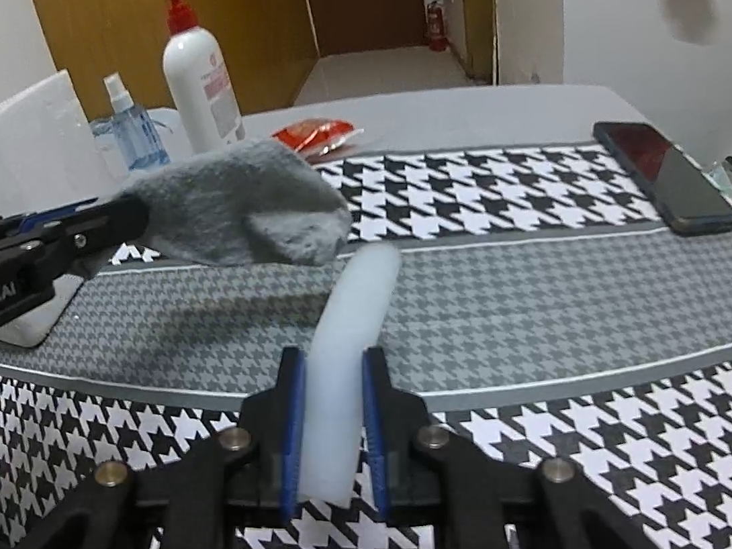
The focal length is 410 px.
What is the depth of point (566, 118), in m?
0.371
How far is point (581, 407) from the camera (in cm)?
15.8
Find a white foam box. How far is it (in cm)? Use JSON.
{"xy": [30, 154], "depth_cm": 24.8}
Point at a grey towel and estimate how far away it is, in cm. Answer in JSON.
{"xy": [247, 203], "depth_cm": 18.2}
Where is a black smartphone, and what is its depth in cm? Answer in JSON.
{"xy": [646, 148], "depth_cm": 28.6}
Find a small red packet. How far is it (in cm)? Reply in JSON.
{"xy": [314, 136], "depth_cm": 36.8}
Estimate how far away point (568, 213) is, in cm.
26.1
